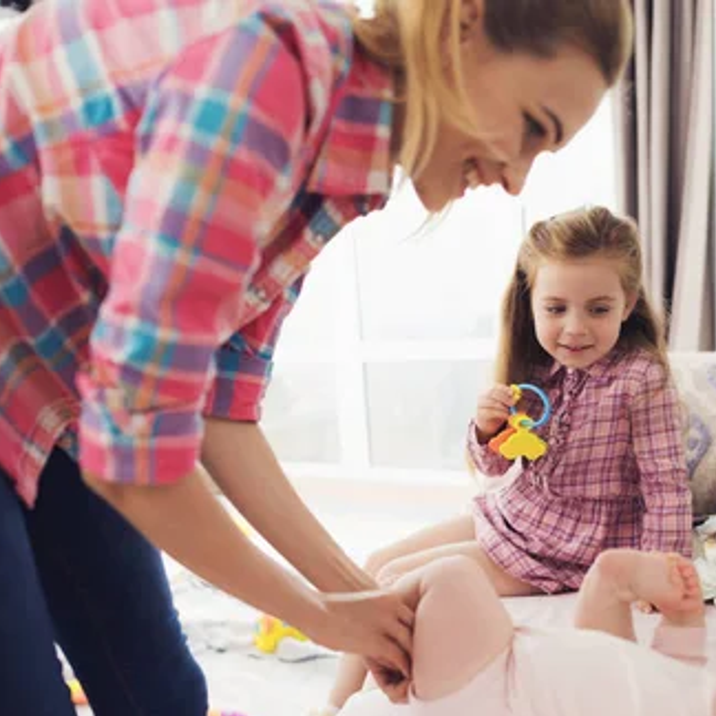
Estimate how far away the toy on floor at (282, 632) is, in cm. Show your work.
Edges: (252, 639), (306, 639)
Actual span ≈ 14.1 cm
Span in pixels = 306 − 252 = 54 px
Focal length ≈ 910 px
Distance from the camera = focal length × actual span / span in pixels = 910 × 14.1 / 54 = 237.6 cm
